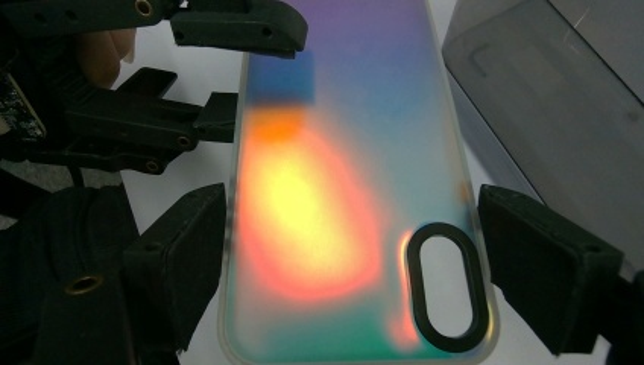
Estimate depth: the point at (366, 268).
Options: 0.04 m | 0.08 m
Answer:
0.08 m
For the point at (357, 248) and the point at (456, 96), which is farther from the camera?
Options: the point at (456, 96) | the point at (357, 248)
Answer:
the point at (456, 96)
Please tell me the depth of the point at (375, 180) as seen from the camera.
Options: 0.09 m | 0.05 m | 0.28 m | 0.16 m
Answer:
0.09 m
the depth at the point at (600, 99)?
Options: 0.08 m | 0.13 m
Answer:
0.13 m
